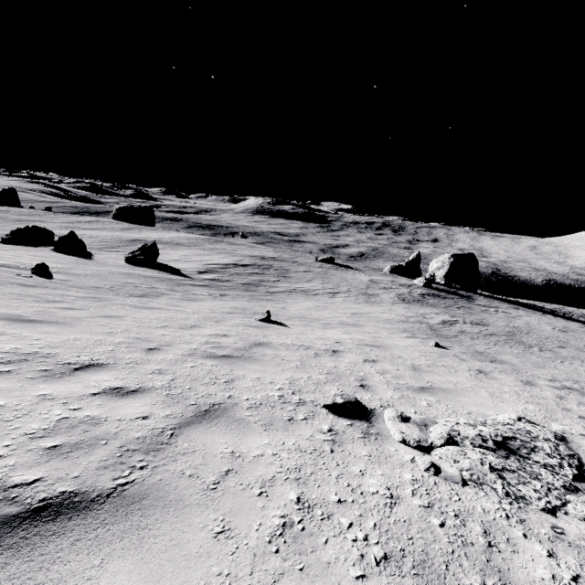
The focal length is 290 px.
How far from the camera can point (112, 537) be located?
1.73m

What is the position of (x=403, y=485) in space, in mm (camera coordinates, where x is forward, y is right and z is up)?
(2678, 1017, -1770)

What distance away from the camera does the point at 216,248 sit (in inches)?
1810

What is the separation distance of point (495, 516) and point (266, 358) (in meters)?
4.66

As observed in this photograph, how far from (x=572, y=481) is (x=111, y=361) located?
19.7 feet

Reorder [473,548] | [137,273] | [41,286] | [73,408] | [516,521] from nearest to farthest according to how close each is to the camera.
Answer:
[473,548] < [516,521] < [73,408] < [41,286] < [137,273]

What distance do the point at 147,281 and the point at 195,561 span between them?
725 inches

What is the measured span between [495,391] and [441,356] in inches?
134

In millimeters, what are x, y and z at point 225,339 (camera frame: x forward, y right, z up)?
(7570, -1739, -1218)

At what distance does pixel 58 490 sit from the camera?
200 centimetres

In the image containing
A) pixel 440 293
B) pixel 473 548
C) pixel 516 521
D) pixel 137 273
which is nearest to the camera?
pixel 473 548

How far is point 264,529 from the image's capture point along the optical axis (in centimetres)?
196

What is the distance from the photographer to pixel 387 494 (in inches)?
99.0

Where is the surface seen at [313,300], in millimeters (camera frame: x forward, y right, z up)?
(20953, 1473, -557)

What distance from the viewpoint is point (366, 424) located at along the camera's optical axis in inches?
153

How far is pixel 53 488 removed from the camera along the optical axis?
6.58 ft

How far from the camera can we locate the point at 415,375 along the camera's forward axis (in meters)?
6.99

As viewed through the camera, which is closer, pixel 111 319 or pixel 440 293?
pixel 111 319

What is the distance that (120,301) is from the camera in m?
10.8

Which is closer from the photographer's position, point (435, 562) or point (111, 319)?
point (435, 562)

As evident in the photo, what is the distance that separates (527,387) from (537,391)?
29 cm

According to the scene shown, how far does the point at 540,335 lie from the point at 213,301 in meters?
20.3
